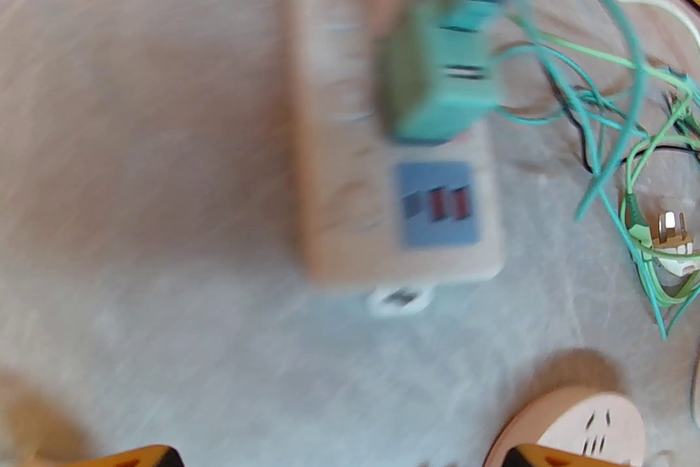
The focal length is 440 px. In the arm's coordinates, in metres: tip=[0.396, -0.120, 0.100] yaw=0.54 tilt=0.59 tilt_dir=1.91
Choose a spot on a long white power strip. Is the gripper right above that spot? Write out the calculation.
Long white power strip: at (403, 220)
Where the gripper would land: (279, 376)
Gap right in the picture ~ 0.043 m
Gap up in the picture ~ 0.062 m
Picture right, in the arm's axes = (cos(yaw), sin(yaw)) = (cos(0.54), sin(0.54)) = (0.858, 0.514)
Picture up, in the arm's axes = (-sin(yaw), cos(yaw)) = (-0.514, 0.858)
Move = gap right * picture right + gap up * picture up = 0.043 * (0.858, 0.514) + 0.062 * (-0.514, 0.858) = (0.005, 0.075) m
New position = tip + move = (0.396, -0.120) + (0.005, 0.075) = (0.401, -0.045) m
Length of the move = sqrt(0.005**2 + 0.075**2) = 0.075 m
Lined up (within 0.02 m)? 0.075 >= 0.02, so no
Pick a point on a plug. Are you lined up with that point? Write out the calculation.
Plug: at (674, 241)
Where the gripper would land: (279, 376)
Gap right in the picture ~ 0.229 m
Gap up in the picture ~ 0.059 m
Picture right, in the arm's axes = (cos(yaw), sin(yaw)) = (cos(0.54), sin(0.54)) = (0.858, 0.514)
Picture up, in the arm's axes = (-sin(yaw), cos(yaw)) = (-0.514, 0.858)
Move = gap right * picture right + gap up * picture up = 0.229 * (0.858, 0.514) + 0.059 * (-0.514, 0.858) = (0.166, 0.168) m
New position = tip + move = (0.396, -0.120) + (0.166, 0.168) = (0.562, 0.048) m
Length of the move = sqrt(0.166**2 + 0.168**2) = 0.236 m
Lined up (within 0.02 m)? 0.236 >= 0.02, so no
